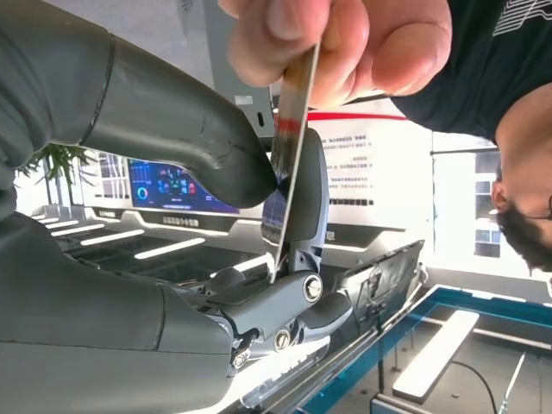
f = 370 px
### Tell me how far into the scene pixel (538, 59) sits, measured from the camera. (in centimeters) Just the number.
61.3

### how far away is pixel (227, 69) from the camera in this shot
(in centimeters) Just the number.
117.6

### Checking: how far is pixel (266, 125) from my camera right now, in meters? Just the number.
1.239

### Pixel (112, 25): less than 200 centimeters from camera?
No

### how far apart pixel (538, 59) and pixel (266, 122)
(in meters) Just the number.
0.779

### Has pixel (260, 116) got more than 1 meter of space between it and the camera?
Yes

